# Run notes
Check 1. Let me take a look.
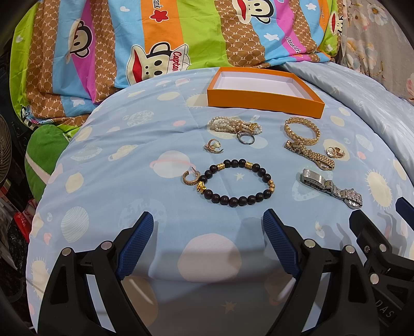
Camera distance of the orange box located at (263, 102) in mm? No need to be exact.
229
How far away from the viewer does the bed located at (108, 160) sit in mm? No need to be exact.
187
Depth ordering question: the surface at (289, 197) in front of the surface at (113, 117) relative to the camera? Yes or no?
yes
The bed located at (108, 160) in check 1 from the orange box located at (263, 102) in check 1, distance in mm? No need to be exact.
249
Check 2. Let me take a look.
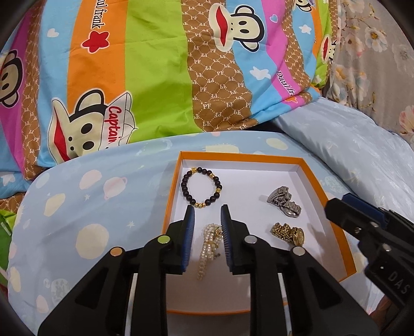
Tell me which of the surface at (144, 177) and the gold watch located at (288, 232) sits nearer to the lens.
gold watch located at (288, 232)
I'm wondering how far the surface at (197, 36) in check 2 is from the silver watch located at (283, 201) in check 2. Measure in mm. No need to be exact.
402
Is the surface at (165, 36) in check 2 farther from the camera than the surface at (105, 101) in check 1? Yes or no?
no
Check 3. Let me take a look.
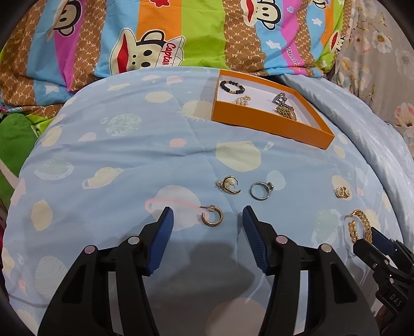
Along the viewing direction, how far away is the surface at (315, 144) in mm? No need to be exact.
215
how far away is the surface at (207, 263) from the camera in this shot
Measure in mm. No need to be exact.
101
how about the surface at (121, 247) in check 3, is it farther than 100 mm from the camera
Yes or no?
no
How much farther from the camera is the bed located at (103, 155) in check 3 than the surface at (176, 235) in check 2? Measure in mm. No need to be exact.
64
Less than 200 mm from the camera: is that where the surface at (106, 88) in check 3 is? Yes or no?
no
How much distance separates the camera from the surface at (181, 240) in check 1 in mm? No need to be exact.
117
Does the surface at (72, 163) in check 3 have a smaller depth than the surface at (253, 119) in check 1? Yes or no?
yes
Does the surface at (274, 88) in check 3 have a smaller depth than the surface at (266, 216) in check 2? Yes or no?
no
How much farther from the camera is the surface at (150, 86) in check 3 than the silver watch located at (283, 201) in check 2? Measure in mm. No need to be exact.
85
